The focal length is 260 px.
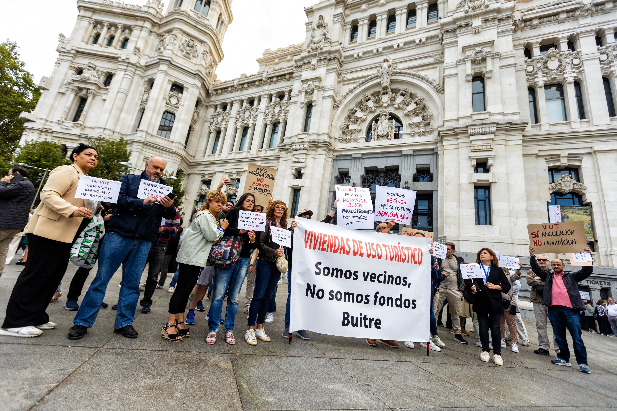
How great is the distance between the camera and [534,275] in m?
6.65

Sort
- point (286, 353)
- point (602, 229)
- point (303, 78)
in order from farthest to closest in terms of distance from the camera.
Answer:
point (303, 78), point (602, 229), point (286, 353)

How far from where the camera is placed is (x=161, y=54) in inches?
1008

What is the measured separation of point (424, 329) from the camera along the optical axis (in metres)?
4.82

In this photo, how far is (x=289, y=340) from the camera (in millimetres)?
4441

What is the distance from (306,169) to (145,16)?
985 inches

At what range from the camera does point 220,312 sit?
389 centimetres

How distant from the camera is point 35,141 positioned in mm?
21391

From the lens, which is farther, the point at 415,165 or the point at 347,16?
the point at 347,16

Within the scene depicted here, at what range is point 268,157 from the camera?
2317 cm

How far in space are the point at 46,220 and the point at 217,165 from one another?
936 inches

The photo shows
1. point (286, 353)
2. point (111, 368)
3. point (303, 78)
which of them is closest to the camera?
point (111, 368)

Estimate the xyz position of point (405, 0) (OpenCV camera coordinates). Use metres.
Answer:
(7.51, -15.89, 20.44)

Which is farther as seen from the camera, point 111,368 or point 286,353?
point 286,353

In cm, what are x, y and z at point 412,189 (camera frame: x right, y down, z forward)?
(643, -97, 1633)

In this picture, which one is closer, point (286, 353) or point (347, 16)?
point (286, 353)

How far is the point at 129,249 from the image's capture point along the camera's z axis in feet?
12.5

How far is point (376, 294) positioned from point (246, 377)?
2.63m

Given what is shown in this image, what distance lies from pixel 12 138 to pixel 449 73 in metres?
41.3

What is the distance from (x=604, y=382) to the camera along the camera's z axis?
448 centimetres

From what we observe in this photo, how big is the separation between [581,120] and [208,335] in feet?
68.5

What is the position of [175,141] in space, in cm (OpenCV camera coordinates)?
(-1250, -600, 2484)

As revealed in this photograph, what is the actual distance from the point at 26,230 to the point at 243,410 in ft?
11.1
